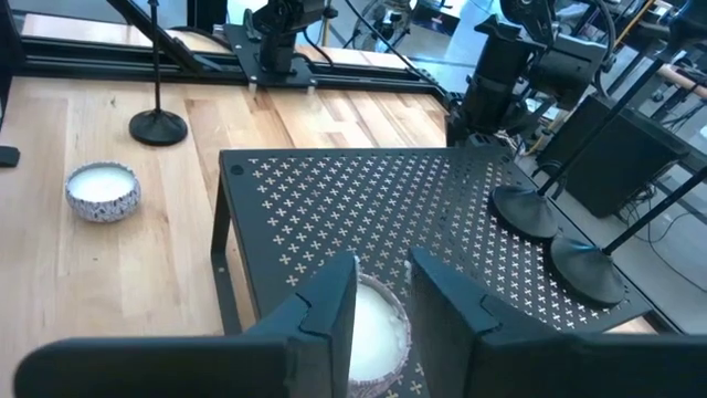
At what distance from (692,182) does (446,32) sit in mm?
4817

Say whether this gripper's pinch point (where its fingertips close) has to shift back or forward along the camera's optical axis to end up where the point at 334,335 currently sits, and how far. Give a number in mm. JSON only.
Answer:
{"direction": "back", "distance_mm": 50}

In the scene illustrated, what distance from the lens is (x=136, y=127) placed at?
0.454m

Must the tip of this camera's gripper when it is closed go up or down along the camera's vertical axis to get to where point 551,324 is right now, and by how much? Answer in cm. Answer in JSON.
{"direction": "down", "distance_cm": 7.1}

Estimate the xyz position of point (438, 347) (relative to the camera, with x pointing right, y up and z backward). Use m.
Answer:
(0.020, -0.034, -0.083)

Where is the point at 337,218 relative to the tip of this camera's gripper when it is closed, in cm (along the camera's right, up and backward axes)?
(-2.1, 0.6, -16.2)

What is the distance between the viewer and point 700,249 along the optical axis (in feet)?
8.099

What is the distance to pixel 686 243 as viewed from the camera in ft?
8.102

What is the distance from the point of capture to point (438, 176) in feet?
1.135

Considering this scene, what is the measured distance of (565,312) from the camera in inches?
10.74

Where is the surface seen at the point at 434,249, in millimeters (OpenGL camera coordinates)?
(65, -37, -278)

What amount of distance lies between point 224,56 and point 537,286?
23.70 inches

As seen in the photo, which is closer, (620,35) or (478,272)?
(478,272)

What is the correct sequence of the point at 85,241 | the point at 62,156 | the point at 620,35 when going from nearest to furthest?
the point at 85,241
the point at 62,156
the point at 620,35

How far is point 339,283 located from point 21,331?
330 mm

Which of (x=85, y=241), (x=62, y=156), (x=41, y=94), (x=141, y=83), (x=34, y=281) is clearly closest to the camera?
(x=34, y=281)

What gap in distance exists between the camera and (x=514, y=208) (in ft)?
1.075

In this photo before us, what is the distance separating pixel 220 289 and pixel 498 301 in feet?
1.059

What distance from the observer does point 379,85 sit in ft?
2.455

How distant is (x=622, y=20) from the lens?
7.315 ft

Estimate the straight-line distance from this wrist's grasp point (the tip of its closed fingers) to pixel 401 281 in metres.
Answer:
0.145

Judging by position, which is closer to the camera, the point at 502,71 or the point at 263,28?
the point at 502,71

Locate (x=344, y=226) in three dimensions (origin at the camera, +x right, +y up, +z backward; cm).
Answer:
(-0.5, -1.8, -26.7)

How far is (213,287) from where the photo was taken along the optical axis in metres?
0.347

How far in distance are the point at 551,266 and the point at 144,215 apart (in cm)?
39.8

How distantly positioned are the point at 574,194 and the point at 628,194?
0.316 metres

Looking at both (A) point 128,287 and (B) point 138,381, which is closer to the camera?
(B) point 138,381
